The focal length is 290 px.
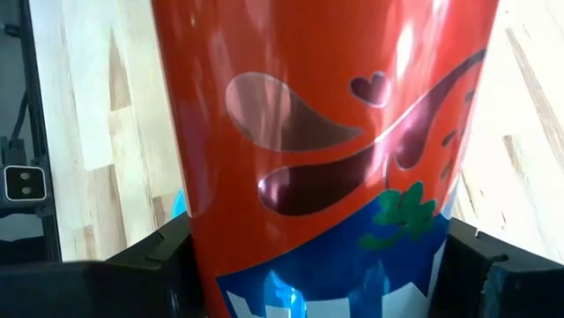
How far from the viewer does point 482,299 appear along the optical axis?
0.06 m

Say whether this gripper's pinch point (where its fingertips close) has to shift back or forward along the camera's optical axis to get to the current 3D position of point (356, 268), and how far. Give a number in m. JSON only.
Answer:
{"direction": "back", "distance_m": 0.050}

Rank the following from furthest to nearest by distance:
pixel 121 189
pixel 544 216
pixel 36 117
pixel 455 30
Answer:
pixel 36 117
pixel 121 189
pixel 544 216
pixel 455 30

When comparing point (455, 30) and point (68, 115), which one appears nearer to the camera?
point (455, 30)

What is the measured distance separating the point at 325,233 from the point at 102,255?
1.306ft

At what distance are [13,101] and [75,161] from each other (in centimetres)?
13.3

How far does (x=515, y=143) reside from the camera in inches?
11.62

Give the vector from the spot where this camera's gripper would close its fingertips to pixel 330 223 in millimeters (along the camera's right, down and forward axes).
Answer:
(-2, -6, -52)

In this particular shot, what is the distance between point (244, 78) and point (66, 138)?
0.44m

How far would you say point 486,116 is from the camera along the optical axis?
0.994 ft

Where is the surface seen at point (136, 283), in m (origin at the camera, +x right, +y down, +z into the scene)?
(-0.028, 0.022, 0.051)

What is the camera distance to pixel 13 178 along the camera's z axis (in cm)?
33.7

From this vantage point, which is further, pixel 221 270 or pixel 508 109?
pixel 508 109

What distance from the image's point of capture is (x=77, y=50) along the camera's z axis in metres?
0.40

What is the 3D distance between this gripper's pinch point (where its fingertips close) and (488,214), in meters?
0.27

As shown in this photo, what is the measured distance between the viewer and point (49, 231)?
0.37m

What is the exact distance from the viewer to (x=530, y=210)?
0.29 metres

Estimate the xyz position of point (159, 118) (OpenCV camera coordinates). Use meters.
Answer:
(-0.165, -0.052, 0.364)

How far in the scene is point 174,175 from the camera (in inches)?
13.88

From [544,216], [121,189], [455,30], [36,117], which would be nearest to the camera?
[455,30]

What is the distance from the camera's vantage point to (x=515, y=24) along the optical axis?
0.31 m

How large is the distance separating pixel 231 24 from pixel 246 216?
0.04 metres

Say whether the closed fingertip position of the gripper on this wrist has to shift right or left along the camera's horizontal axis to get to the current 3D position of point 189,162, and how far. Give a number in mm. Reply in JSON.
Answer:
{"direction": "left", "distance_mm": 31}

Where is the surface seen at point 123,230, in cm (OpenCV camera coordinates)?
(-20.5, 9.0, 35.5)

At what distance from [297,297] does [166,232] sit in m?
0.04

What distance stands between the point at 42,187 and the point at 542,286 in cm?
47.9

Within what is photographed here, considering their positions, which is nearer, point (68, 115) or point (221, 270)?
point (221, 270)
